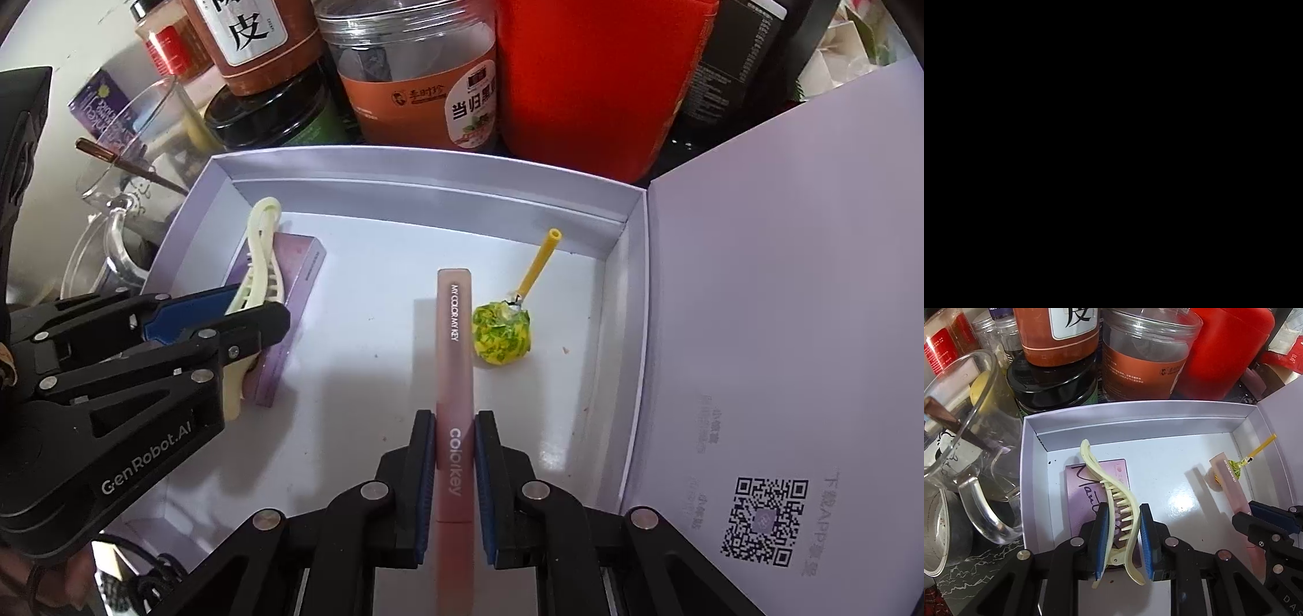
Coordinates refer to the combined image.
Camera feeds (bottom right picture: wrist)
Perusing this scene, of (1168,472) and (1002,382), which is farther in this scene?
(1168,472)

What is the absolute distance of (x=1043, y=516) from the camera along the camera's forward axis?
0.119m

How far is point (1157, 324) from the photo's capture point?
89 mm

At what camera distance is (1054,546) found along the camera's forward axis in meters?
0.128

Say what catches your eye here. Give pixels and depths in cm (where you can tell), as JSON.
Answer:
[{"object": "open white box", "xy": [1131, 414], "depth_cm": 13.1}, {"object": "brown sauce bottle", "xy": [1057, 314]}, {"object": "glass mug", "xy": [957, 428]}, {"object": "flat purple packet", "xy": [1082, 486], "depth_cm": 13.5}, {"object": "black-lidded jar", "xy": [1054, 389], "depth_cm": 10.5}]

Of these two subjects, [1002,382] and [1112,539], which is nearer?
[1002,382]

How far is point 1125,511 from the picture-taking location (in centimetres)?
11.2

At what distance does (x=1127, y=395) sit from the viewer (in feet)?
0.515

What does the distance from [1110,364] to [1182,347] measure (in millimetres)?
63

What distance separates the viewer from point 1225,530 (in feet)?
0.459

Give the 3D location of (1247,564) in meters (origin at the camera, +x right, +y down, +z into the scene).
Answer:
(0.144, 0.112, 0.124)

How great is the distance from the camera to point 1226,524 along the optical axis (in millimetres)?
142

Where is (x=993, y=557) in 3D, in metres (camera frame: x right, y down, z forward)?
(-0.118, 0.092, 0.123)

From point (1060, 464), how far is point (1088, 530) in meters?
0.081

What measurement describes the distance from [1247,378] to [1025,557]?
1.178 feet

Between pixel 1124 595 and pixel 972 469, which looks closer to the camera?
pixel 972 469

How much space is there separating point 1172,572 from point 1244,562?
14.3cm

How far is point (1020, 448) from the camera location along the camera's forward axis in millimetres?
107
